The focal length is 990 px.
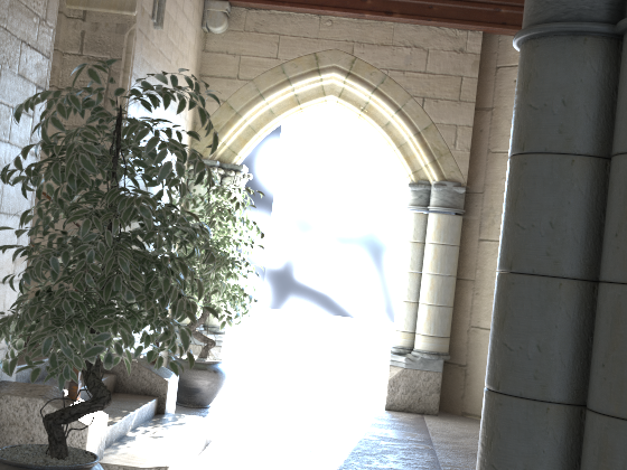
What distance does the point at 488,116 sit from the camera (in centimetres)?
768

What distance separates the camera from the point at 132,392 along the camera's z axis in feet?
18.1

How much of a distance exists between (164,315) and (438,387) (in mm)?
4538

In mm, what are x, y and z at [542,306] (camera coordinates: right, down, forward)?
(428, 133, 1844)

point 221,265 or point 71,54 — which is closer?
point 71,54

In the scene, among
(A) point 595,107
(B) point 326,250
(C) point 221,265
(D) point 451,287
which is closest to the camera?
(A) point 595,107

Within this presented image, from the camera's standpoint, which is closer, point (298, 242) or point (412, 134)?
point (412, 134)

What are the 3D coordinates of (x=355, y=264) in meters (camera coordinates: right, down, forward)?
(0.40, 0.28, 9.39)

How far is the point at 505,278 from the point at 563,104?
1.15 feet

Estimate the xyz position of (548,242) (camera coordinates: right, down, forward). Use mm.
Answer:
(440, 14, 1848)

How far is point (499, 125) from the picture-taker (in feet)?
24.9

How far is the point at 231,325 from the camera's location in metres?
6.32

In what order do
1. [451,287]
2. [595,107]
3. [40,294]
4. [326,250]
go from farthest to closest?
[326,250]
[451,287]
[40,294]
[595,107]

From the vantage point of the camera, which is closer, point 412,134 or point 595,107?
point 595,107

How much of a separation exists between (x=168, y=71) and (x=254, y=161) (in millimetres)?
2974

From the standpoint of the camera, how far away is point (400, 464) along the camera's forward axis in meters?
5.37

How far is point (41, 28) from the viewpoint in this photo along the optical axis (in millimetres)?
4118

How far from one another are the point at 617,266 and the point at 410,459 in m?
4.02

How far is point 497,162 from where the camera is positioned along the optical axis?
24.8ft

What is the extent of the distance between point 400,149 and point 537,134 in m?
5.83

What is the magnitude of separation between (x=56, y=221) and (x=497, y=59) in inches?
202

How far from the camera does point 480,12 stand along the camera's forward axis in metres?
7.41

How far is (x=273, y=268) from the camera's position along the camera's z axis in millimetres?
9432
